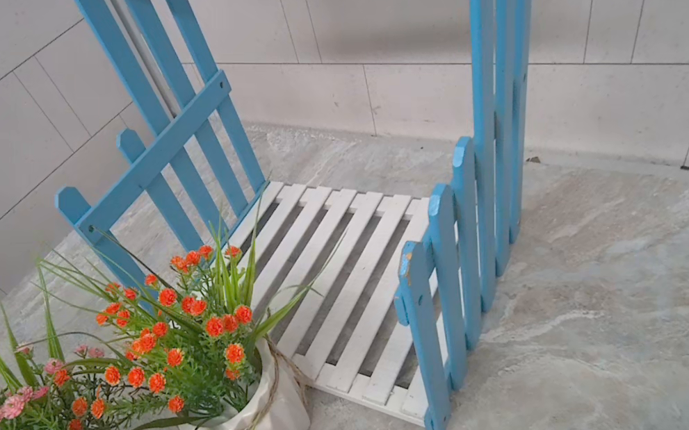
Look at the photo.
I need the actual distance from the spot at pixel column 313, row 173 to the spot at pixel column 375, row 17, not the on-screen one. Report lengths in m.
Approximately 0.171m.
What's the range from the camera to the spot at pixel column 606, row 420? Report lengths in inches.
Looks like 11.9in.
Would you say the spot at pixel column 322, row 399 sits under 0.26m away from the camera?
No
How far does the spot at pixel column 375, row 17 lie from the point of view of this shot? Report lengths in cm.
Close to 54.7cm.
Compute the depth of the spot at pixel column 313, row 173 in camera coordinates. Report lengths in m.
Around 0.602m.
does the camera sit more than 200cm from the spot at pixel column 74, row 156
No
